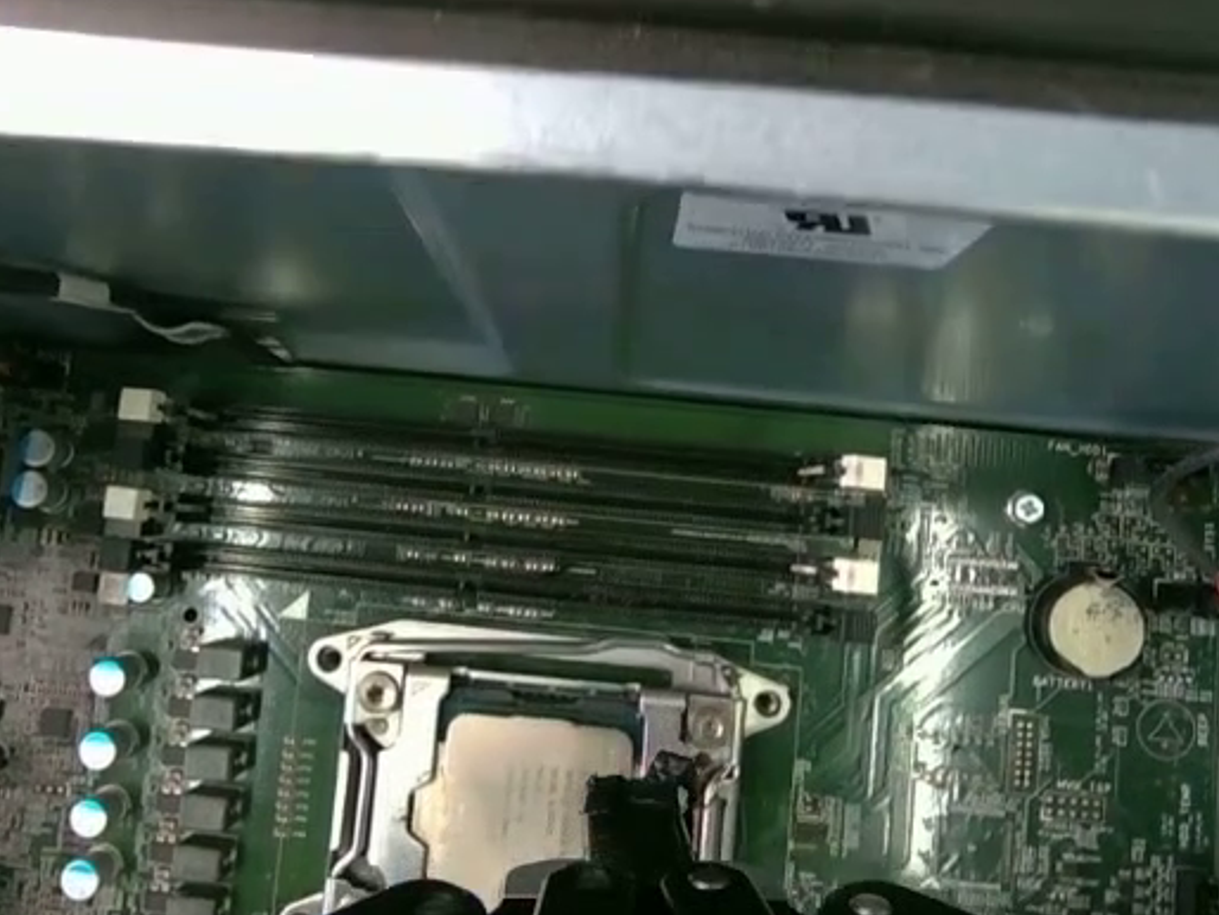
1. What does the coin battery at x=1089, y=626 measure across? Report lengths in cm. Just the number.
2.3
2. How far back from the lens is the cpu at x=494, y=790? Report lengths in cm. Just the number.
19.4
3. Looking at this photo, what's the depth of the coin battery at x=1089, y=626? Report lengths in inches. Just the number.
7.7
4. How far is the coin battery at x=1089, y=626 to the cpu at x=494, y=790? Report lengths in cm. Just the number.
12.9
